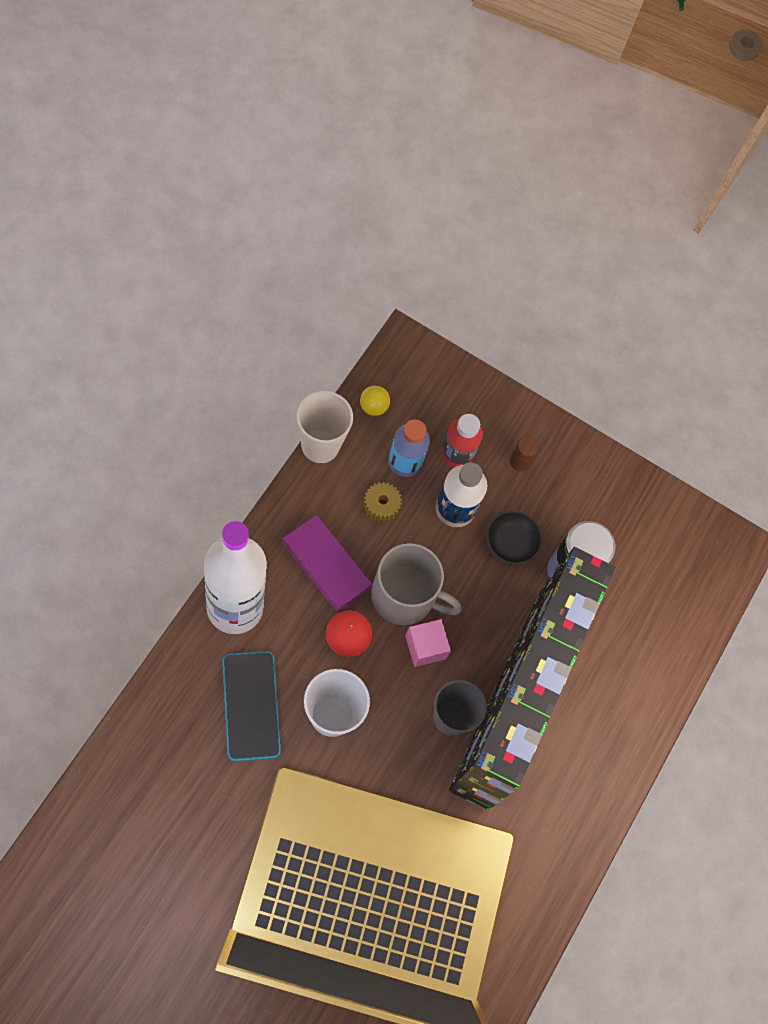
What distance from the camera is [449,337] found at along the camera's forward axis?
2.676 metres

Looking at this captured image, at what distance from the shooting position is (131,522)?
8.105ft

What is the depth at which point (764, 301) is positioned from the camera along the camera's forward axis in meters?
2.785

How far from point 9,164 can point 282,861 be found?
167.2cm

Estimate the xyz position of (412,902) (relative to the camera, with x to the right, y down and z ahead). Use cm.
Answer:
(3.6, 49.2, 167.0)

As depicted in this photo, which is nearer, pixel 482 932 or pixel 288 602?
pixel 482 932

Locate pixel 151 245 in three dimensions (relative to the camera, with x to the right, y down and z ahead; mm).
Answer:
(-469, -538, 2676)

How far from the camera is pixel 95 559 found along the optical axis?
243.8 cm

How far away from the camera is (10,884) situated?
1639mm

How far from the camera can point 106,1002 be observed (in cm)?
160.4

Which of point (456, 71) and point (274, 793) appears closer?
point (274, 793)

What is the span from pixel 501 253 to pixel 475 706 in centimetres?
129.9

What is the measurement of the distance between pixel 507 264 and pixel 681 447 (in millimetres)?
522

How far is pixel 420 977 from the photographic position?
1.641m

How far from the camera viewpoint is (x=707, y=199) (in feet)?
9.379

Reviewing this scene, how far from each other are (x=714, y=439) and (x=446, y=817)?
1237mm

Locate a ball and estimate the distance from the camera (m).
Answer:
(375,400), 1.874 m

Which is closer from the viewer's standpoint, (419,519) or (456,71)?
(419,519)

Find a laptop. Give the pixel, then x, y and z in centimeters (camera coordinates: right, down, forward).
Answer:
(368,903), at (-1.9, 49.1, 166.4)
